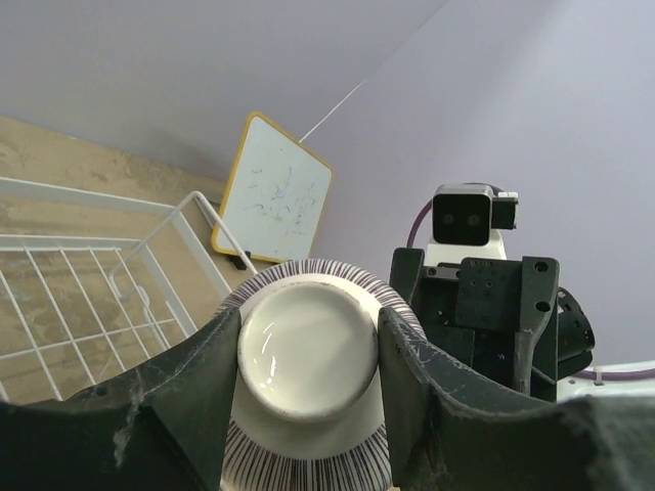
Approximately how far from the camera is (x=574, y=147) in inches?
28.33

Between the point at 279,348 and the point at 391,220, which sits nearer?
the point at 279,348

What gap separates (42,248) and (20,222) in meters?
0.091

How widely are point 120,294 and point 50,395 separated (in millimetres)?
132

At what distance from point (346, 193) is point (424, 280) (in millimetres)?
612

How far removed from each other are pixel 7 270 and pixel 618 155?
2.869ft

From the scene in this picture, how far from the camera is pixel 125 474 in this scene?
0.062 m

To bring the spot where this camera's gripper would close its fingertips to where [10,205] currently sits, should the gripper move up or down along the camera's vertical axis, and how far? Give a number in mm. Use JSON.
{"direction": "up", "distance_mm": 66}

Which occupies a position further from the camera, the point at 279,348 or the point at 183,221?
the point at 183,221

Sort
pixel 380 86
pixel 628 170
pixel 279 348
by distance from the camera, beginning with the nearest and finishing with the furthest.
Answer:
pixel 279 348, pixel 628 170, pixel 380 86

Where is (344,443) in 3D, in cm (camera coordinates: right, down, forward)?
(0.4, 7.2, 14.6)

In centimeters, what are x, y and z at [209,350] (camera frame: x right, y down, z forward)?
(-3.2, 2.6, 10.3)

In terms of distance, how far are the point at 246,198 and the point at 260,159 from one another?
0.065 metres

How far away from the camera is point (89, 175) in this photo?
49.4 cm

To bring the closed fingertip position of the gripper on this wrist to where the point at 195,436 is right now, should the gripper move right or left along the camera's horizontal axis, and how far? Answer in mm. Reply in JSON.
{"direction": "left", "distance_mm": 24}

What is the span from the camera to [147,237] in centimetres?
38.6

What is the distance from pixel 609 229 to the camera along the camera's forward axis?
2.270 feet

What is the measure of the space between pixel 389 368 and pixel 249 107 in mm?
678

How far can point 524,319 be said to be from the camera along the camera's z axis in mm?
212

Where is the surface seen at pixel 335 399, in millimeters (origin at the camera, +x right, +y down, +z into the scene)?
(1, 52, 137)

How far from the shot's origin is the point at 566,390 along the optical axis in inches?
14.13

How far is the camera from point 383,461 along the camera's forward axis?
15.1 centimetres

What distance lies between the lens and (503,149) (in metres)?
0.764

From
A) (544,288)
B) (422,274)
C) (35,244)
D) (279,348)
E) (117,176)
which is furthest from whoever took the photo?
(117,176)

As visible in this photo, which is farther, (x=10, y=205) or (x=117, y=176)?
(x=117, y=176)

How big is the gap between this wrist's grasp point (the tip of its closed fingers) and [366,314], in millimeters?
21

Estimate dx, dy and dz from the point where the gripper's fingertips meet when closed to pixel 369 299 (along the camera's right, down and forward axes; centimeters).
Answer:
(2.3, -0.5, 1.2)
